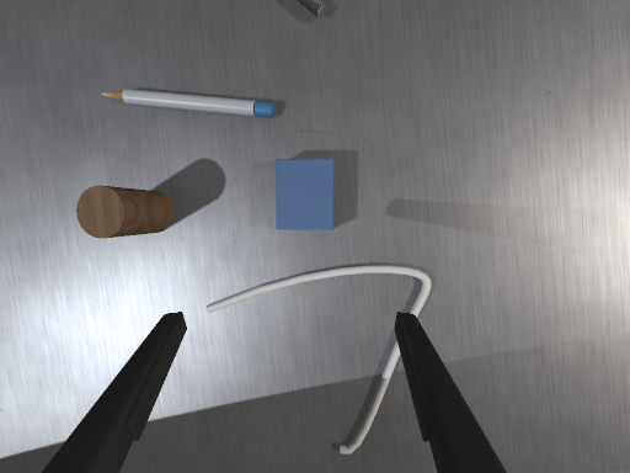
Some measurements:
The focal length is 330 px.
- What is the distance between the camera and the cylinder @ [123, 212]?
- I'd say 18 cm.
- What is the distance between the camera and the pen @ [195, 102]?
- I'd say 21 cm.
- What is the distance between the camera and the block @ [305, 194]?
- I'd say 20 cm.
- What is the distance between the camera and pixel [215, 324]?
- I'd say 23 cm.
